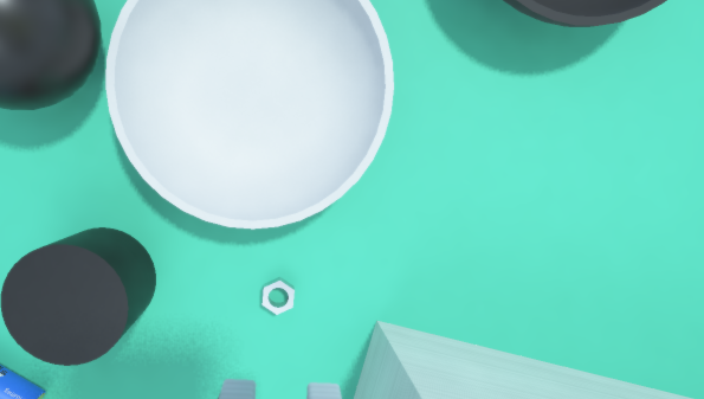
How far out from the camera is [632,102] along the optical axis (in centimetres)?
22.4

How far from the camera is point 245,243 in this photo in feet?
0.676

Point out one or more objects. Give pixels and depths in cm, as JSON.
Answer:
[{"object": "cylinder", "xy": [77, 295], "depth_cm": 16.0}, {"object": "ball", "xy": [2, 23], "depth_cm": 13.7}, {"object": "nut", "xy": [281, 306], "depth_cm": 20.5}, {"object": "bowl", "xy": [250, 82], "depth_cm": 19.7}]

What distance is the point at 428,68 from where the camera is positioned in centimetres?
21.1

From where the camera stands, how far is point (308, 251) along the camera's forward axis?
210mm

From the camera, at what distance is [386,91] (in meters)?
0.182

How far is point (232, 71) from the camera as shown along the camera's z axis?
0.641ft

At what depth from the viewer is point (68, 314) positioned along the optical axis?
0.160m

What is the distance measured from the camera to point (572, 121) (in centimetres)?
22.1

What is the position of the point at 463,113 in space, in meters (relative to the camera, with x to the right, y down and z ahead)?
(0.045, -0.035, 0.214)

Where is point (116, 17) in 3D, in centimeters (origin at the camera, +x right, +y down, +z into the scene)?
(-9.3, -7.1, 19.1)
